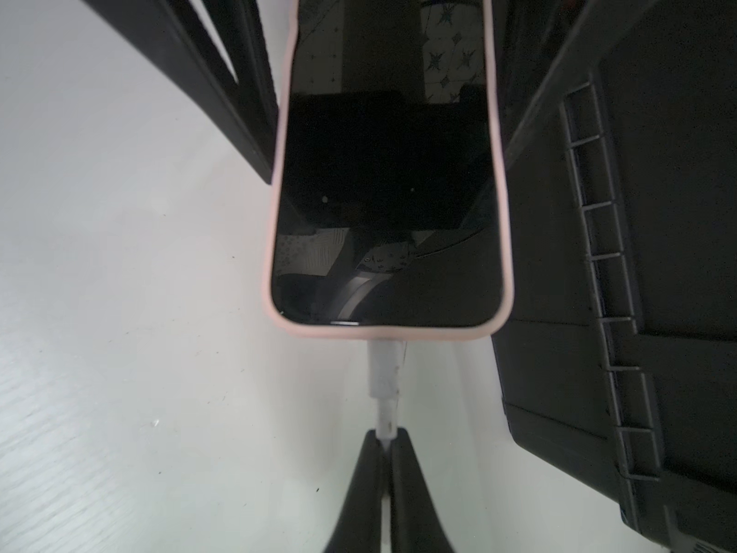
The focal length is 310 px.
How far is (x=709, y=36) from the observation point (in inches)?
4.80

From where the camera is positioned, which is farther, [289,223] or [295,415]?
[295,415]

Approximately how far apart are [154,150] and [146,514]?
0.17 meters

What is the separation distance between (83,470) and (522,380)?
0.27m

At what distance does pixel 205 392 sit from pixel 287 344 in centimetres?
4.8

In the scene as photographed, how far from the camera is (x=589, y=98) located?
0.16m

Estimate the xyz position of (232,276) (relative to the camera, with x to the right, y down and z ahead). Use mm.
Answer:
(-77, 0, 181)

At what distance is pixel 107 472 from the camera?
0.15 metres

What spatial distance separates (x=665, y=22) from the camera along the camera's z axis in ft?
0.43

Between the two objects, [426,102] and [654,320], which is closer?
[426,102]

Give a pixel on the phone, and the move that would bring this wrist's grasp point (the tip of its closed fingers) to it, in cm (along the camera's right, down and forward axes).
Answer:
(384,192), offset (0.0, -7.3, -0.1)

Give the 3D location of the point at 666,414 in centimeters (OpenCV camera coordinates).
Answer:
(16.0, 6.9, 15.9)

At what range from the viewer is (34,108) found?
0.15m

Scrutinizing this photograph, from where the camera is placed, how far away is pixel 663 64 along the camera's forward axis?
13.5 cm

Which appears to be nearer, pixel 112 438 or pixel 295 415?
pixel 112 438

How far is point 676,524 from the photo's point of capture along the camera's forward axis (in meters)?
0.16

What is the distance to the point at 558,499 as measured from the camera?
0.32 m

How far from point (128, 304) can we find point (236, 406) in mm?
73
